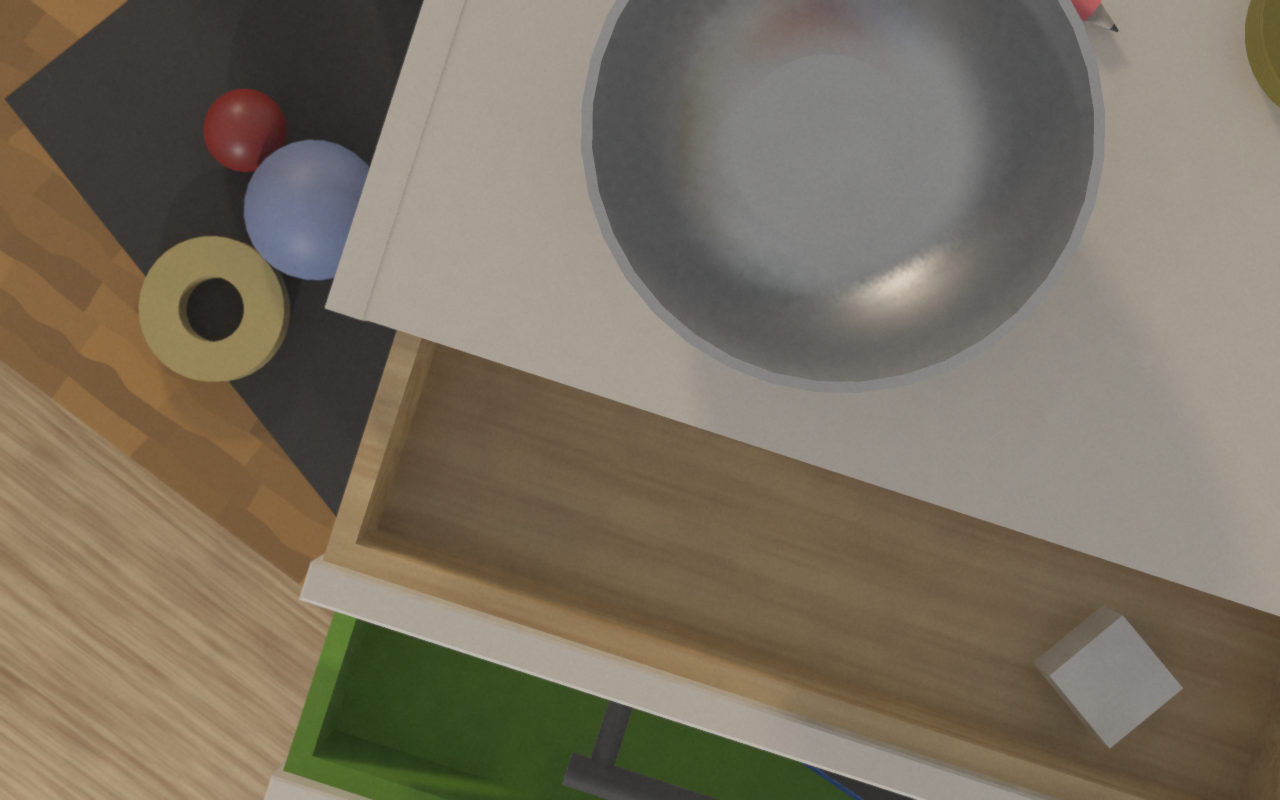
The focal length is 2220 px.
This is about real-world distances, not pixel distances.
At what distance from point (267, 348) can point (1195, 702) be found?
0.513 meters

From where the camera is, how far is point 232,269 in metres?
1.077

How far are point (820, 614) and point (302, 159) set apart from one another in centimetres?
41.0

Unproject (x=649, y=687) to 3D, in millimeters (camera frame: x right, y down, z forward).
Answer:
(3, 87, 673)

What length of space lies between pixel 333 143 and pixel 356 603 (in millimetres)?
430

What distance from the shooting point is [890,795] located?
32.29 inches

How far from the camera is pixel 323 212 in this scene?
1030mm

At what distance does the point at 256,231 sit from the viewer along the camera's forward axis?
104.3 cm

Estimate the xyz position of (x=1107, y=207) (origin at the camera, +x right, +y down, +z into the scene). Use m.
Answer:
(0.138, -0.057, 0.657)

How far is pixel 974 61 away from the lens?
0.642 meters

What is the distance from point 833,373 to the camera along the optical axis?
2.013ft

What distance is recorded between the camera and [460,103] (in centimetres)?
65.7

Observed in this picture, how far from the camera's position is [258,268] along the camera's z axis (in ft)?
3.534

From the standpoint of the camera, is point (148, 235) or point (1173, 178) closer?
point (1173, 178)

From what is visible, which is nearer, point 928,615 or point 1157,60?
point 1157,60

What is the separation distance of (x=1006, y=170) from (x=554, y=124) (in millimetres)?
133

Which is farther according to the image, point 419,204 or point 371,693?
point 371,693
